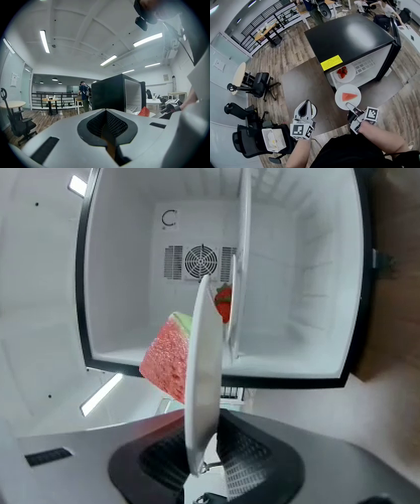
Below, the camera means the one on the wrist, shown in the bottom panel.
The depth of the point at (108, 305) is 0.25 m.
The depth of the watermelon at (165, 360) is 0.12 m.
The depth of the point at (339, 248) is 0.19 m.
The depth of the point at (159, 358) is 0.12 m.
